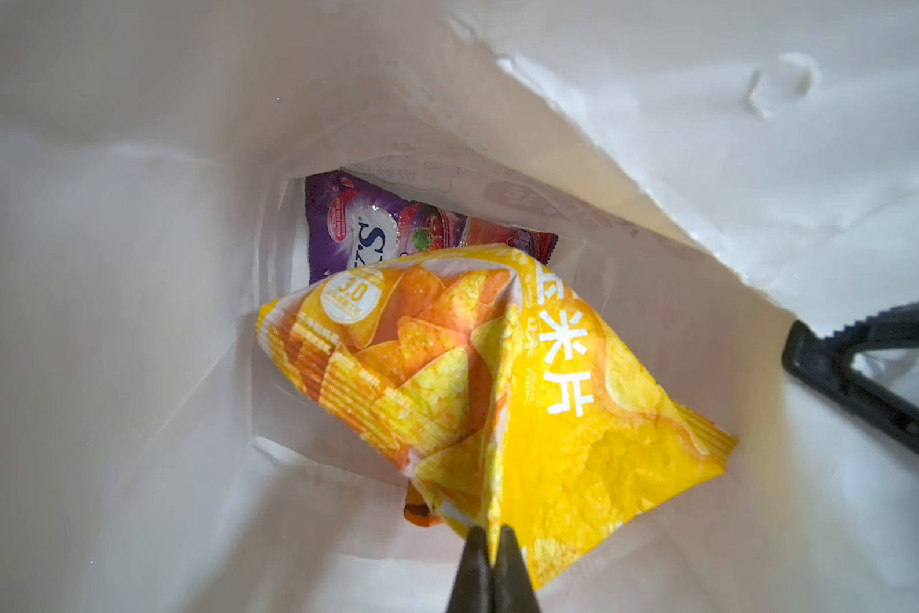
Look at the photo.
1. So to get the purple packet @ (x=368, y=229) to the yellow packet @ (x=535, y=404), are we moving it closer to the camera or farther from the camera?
Closer
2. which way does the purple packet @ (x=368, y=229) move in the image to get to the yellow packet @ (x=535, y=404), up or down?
Down
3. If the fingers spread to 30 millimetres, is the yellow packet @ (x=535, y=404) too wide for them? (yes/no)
Yes
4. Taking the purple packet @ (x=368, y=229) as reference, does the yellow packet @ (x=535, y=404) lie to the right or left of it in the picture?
Right
